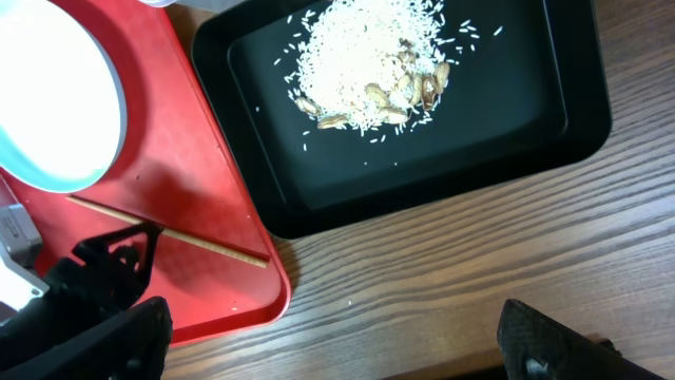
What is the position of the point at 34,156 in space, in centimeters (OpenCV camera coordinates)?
(-32.3, -3.5, 36.5)

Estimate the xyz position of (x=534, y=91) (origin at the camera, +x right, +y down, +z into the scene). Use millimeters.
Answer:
(155, -76, 263)

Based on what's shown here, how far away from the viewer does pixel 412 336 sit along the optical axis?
0.349 meters

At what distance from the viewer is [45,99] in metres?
0.343

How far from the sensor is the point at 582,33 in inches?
8.94

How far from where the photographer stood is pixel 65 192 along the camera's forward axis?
0.350 meters

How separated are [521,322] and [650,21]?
0.913 feet

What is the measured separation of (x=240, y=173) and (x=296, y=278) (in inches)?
4.98

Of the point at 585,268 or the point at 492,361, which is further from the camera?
the point at 492,361

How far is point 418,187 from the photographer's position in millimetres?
298

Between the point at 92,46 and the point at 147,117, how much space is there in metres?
0.071

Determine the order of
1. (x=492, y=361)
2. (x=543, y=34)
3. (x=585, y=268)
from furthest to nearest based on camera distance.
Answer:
(x=492, y=361)
(x=585, y=268)
(x=543, y=34)

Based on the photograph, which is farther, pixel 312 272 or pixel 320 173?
pixel 312 272

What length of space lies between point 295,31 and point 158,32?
0.128 meters

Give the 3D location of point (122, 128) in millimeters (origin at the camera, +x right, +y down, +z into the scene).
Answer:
(-203, -58, 326)

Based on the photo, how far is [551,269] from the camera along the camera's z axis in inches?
11.95

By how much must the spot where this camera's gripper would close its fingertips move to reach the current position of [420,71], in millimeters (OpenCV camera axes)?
(68, -127, 173)

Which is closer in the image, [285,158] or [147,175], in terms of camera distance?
[285,158]

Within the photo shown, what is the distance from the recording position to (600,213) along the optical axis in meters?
0.282

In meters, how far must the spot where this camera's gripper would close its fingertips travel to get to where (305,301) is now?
0.280

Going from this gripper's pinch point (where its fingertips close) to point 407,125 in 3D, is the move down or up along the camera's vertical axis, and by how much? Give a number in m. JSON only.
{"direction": "up", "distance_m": 0.088}

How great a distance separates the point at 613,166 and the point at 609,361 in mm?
276

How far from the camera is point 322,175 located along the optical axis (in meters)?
0.314

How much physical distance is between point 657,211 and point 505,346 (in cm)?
28.3

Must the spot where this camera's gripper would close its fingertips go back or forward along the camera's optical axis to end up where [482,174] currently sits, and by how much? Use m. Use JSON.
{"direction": "forward", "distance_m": 0.186}

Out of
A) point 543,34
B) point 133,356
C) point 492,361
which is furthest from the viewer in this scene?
point 492,361

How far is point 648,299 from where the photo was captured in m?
0.296
